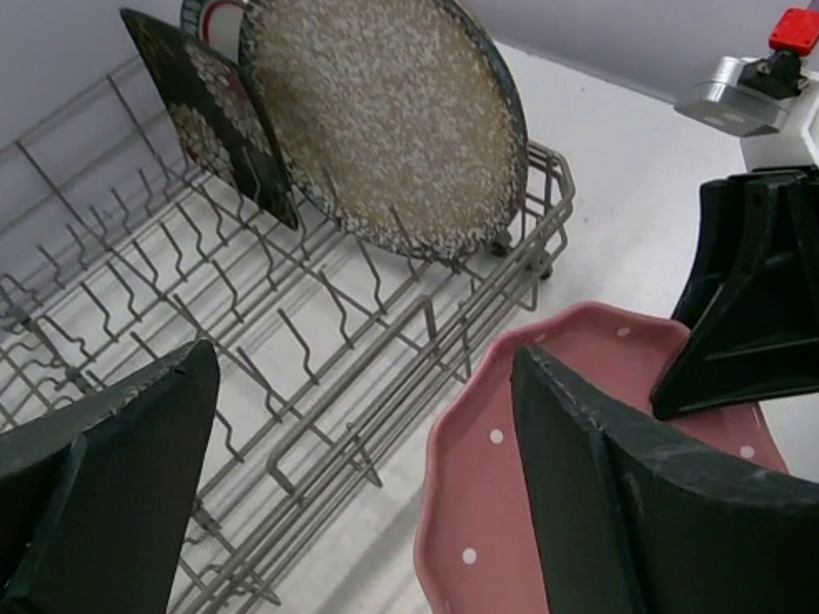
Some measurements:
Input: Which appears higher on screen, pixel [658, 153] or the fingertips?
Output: pixel [658, 153]
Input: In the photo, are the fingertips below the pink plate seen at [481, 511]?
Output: no
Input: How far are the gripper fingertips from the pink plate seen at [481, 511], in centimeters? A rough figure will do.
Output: 17cm
